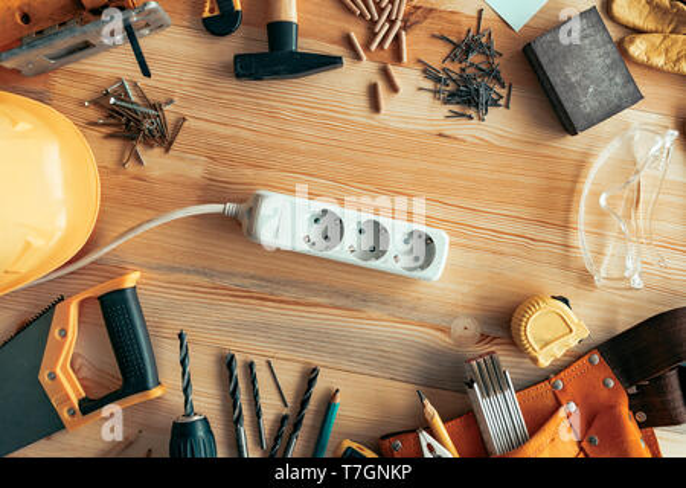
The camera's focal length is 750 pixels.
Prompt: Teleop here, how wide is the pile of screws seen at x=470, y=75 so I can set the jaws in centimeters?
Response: 7.2 centimetres

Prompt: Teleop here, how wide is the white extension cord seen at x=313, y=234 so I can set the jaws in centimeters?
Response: 4.6 centimetres

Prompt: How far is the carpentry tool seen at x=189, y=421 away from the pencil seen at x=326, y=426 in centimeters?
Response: 12.4 centimetres

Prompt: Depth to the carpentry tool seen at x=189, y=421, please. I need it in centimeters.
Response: 66.2 centimetres

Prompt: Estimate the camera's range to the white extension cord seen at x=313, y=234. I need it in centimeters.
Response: 66.8 centimetres

